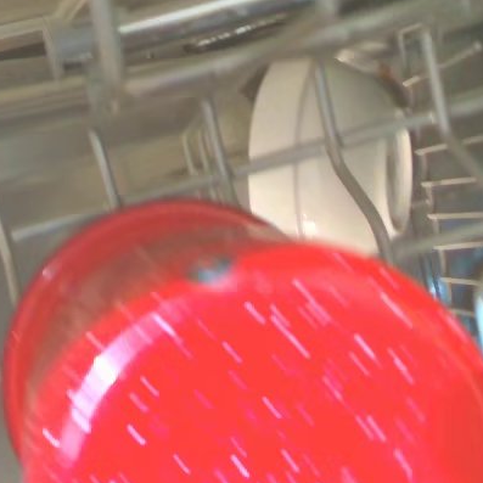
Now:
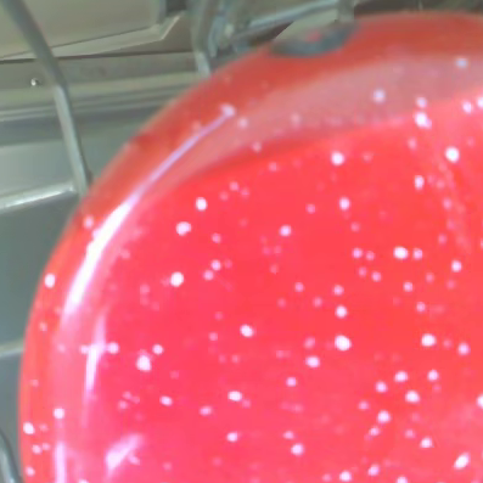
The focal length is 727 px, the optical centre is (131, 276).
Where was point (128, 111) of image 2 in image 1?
[36, 114]
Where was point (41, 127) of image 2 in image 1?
out of view
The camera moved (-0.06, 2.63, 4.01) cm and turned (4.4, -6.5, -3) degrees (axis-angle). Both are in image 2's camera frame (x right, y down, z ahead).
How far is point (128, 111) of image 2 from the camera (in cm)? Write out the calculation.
In image 1: (36, 114)
Lens distortion: small
With the camera's turn undone = (36, 114) rotated by (-4.4, 6.5, 3) degrees = (127, 170)
Disparity in y = 170 - 111 = 59 px
Pixels from centre = 170 - 276 = -106 px
Depth = (focal length * move down - pixels from centre * move ahead) / disparity = (727 * 2.63 - (-106) * 4.01) / 59 = (1912.01 - (-425.06)) / 59 = 2337.07 / 59 = 39.6 cm
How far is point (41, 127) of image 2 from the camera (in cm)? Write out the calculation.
In image 1: out of view, so can't triangulate
Depth ~ 36.7 cm
